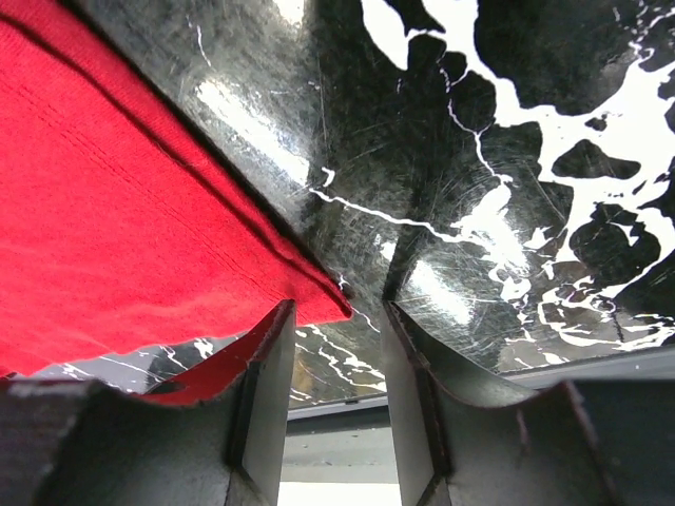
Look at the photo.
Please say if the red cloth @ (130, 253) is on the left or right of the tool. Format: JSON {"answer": "left"}
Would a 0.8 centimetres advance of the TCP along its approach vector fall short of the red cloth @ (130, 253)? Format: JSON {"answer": true}
